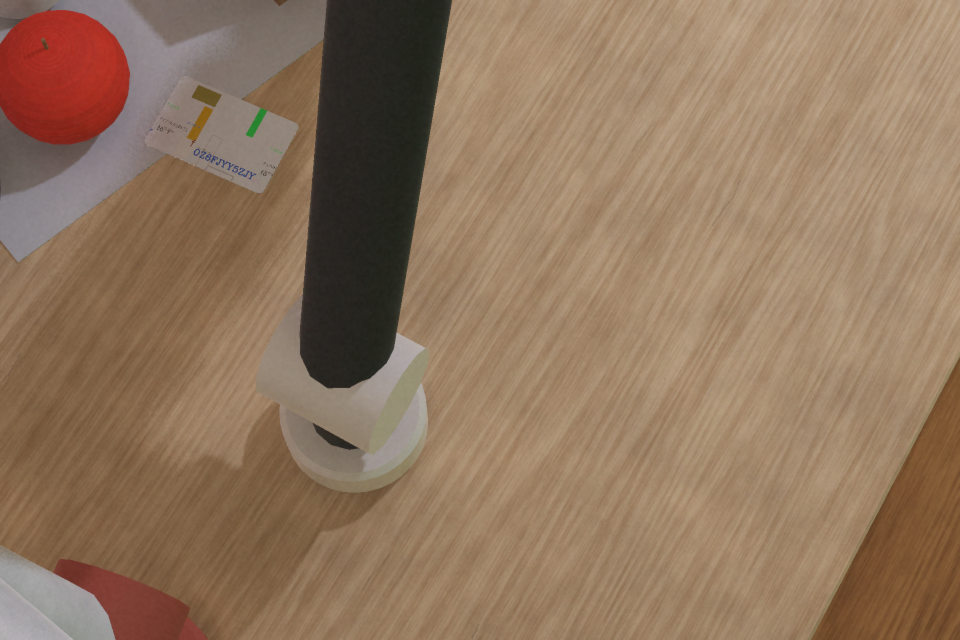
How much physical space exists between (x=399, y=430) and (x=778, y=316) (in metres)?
0.249

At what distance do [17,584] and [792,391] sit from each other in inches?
19.29

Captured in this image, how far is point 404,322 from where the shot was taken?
3.560 feet

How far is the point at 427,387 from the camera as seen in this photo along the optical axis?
3.513ft

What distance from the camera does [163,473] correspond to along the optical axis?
3.457ft

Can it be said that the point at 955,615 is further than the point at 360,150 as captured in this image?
Yes

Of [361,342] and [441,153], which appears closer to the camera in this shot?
[361,342]

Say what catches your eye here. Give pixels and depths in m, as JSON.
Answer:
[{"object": "card", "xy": [221, 134], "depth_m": 1.126}]

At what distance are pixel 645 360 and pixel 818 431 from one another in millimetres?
113

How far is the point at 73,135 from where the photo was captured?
1.084 metres

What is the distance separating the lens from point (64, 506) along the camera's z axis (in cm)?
104.7

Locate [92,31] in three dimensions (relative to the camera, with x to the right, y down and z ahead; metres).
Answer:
(-0.238, -0.177, 1.076)

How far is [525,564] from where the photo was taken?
3.393ft

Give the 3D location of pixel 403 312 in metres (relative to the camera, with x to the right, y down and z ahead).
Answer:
(-0.047, -0.005, 1.087)

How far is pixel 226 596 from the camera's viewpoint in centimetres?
102.9

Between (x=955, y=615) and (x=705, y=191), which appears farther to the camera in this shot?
(x=955, y=615)

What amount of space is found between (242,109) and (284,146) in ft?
0.126

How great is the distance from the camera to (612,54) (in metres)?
1.146
